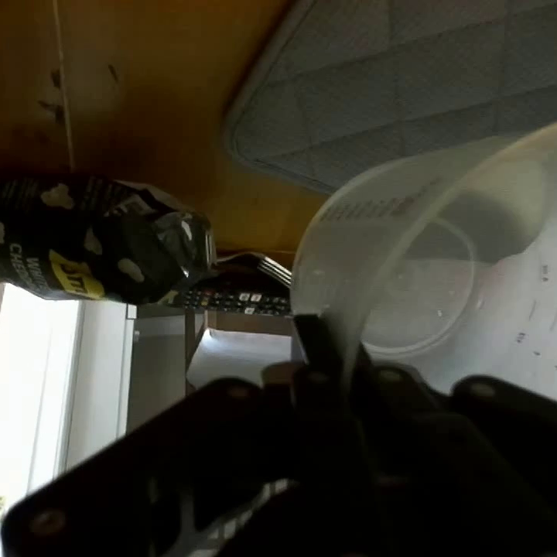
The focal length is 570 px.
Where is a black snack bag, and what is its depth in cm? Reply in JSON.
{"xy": [76, 237], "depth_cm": 33.8}
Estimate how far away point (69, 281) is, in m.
0.35
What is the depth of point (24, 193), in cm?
35.3
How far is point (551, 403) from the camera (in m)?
0.12
